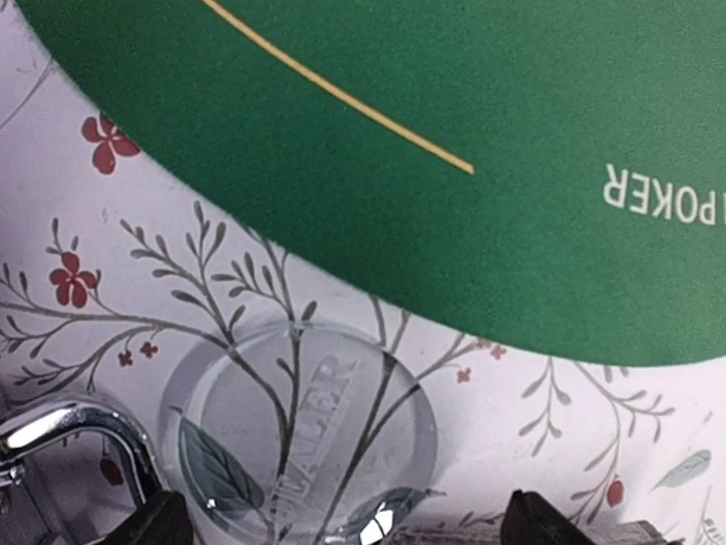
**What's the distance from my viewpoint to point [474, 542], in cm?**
10.3 centimeters

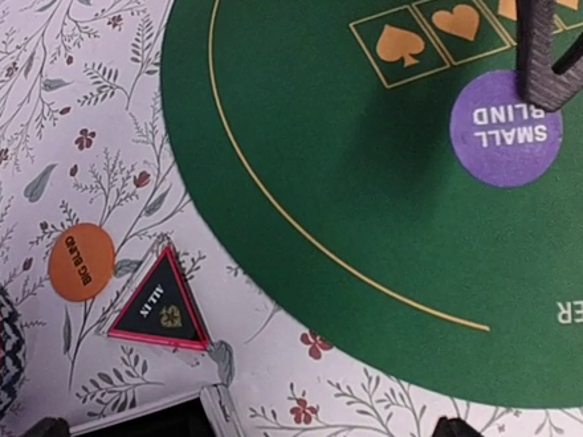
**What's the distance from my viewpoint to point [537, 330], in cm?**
19.6 centimeters

